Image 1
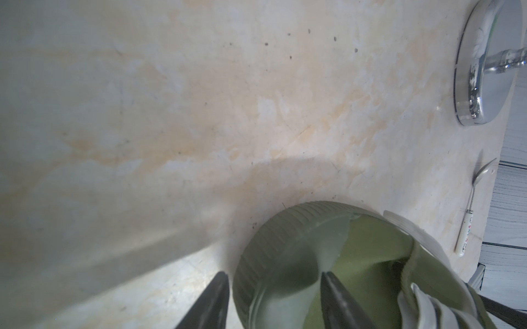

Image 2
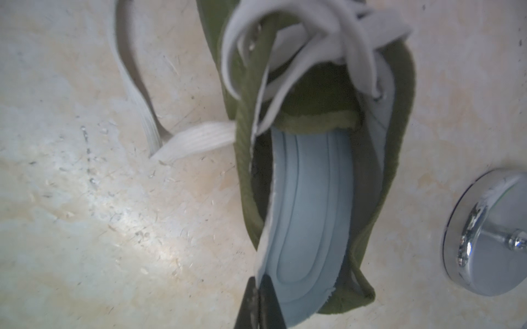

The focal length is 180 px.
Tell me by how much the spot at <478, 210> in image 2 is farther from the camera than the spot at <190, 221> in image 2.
Approx. 6.1 centimeters.
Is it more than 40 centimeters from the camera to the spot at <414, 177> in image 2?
No.
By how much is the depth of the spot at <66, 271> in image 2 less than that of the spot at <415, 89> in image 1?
5.5 centimeters.
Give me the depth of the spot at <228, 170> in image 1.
Approx. 10.3 centimeters.
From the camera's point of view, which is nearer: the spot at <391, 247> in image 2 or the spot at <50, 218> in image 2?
The spot at <50, 218> in image 2.
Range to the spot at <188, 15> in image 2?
Approx. 12.3 centimeters.
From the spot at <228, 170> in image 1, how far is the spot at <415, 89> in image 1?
Approx. 20.6 centimeters.
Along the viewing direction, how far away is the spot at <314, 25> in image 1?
Approx. 11.5 centimeters.
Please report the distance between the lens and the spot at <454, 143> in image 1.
Approx. 26.3 centimeters.
